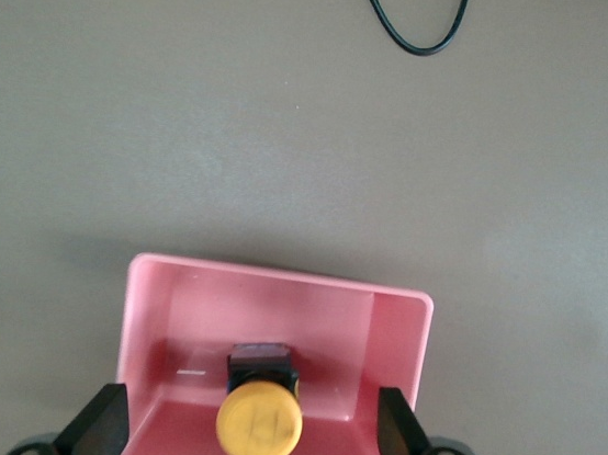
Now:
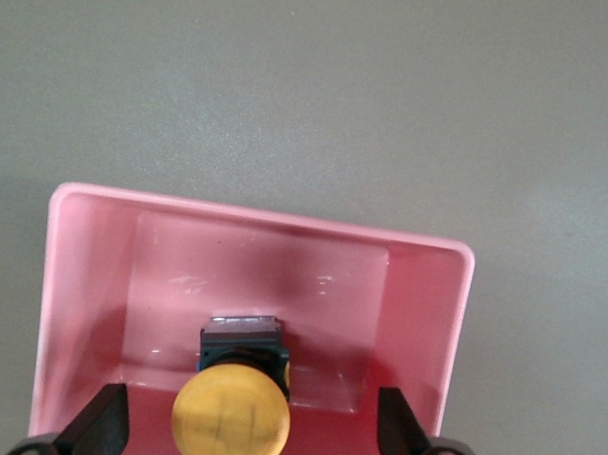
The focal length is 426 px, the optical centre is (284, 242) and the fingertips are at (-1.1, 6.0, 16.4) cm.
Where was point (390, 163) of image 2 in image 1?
[374, 223]
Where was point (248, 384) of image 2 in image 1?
[272, 396]
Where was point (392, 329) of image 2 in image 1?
[375, 353]
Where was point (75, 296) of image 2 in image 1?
[139, 334]
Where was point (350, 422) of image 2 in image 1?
[345, 426]
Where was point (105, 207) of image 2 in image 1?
[162, 266]
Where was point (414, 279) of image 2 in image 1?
[390, 317]
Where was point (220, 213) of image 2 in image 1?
[247, 272]
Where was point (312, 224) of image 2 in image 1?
[314, 279]
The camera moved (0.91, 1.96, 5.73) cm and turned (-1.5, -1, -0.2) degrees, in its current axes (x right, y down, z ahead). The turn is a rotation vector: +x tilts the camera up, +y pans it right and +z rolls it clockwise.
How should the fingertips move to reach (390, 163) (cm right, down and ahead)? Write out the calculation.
Match in image 1: (374, 223)
Lens distortion: small
Corrected for the turn = (374, 223) rotated by (1.5, 1, 0.2) degrees = (382, 212)
Shift in y = 212 - 163 = 49 px
Pixels from centre = 212 - 242 = -30 px
Depth = (focal length · move down - pixels from centre · move ahead) / shift = (426 · 1.96 - (-30) · 5.73) / 49 = (834.96 - (-171.9)) / 49 = 1006.86 / 49 = 20.5 cm
Right of the camera = (x - centre x) · depth / focal length = (390 - 284) · 20.5 / 426 = 5.1 cm
Down from the camera = (y - centre y) · depth / focal length = (163 - 242) · 20.5 / 426 = -3.8 cm
From the fingertips = (right, down, depth) - fingertips = (5.1, -3.8, 20.5) - (-1.1, 6.0, 16.4) = (6.2, -9.8, 4.1) cm
Between the fingers? no
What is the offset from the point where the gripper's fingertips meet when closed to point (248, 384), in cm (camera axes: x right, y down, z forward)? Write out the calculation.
Match in image 1: (272, 396)
Lens distortion: small
Corrected for the turn = (272, 396) rotated by (1.5, 1, 0.2) degrees = (279, 383)
Shift in x = 279 - 248 = 31 px
Pixels from centre = 279 - 284 = -5 px
Depth = (focal length · move right - pixels from centre · move ahead) / shift = (426 · 0.91 - (-5) · 5.73) / 31 = (387.66 - (-28.65)) / 31 = 416.31 / 31 = 13.4 cm
Right of the camera = (x - centre x) · depth / focal length = (248 - 284) · 13.4 / 426 = -1.1 cm
Down from the camera = (y - centre y) · depth / focal length = (384 - 242) · 13.4 / 426 = 4.5 cm
From the fingertips = (right, down, depth) - fingertips = (-1.1, 4.5, 13.4) - (-1.1, 6.0, 16.4) = (0.0, -1.5, -3.0) cm
Between the fingers? maybe
